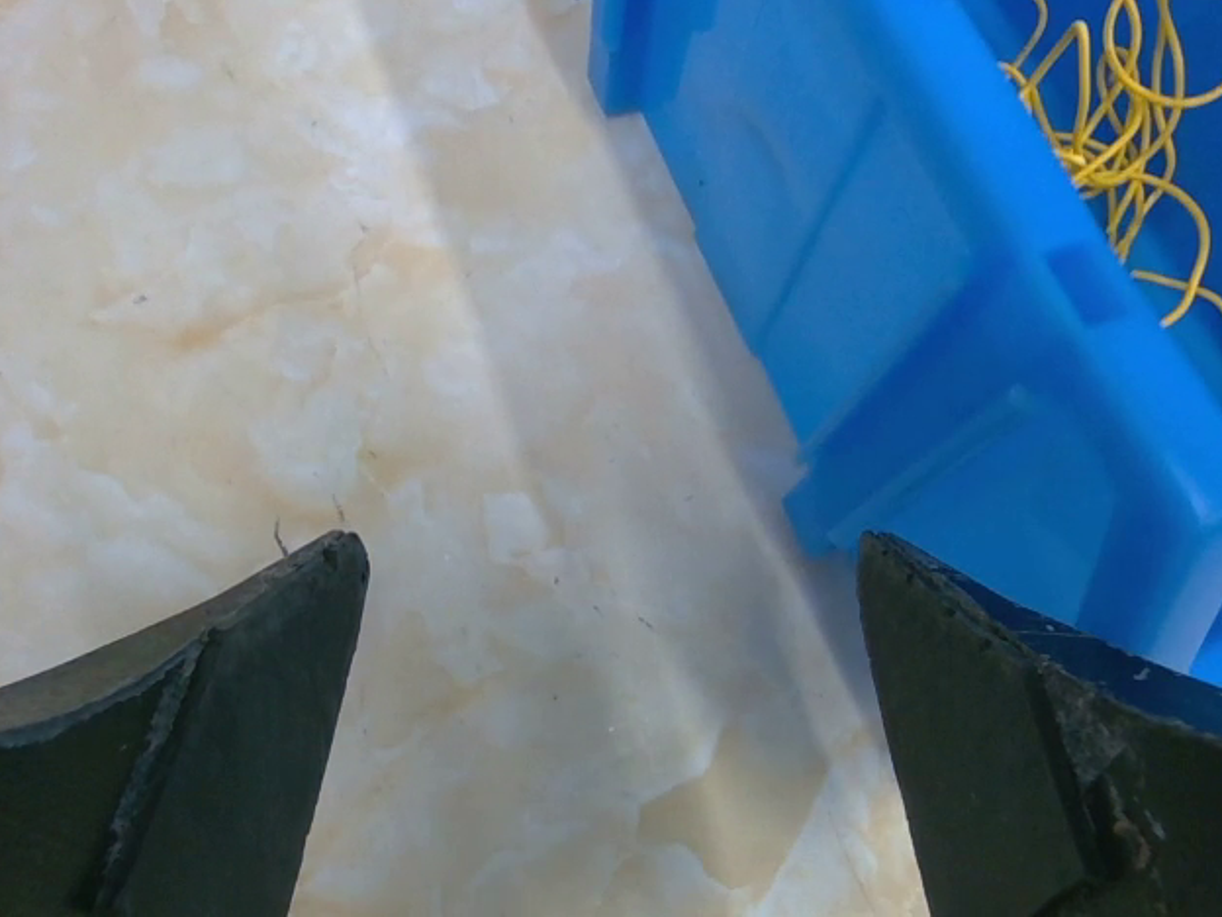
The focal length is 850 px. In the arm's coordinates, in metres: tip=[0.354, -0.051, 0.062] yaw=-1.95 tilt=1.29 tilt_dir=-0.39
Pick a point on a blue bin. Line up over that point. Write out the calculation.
Blue bin: pixel (1017, 435)
Going straight down, the gripper lands at: (599, 618)
Error right in the picture ≈ 0.054 m
Error up in the picture ≈ 0.005 m
Picture right, in the arm's axes = (cos(yaw), sin(yaw)) = (cos(-1.95), sin(-1.95)) = (-0.370, -0.929)
Picture up, in the arm's axes = (-sin(yaw), cos(yaw)) = (0.929, -0.370)
Move = error right * picture right + error up * picture up = 0.054 * (-0.370, -0.929) + 0.005 * (0.929, -0.370) = (-0.015, -0.052) m
New position = tip + move = (0.354, -0.051) + (-0.015, -0.052) = (0.339, -0.103) m
Length of the move = sqrt((-0.015)^2 + (-0.052)^2) = 0.054 m
Lined up before moving (within 0.02 m)? 0.054 >= 0.02, so no
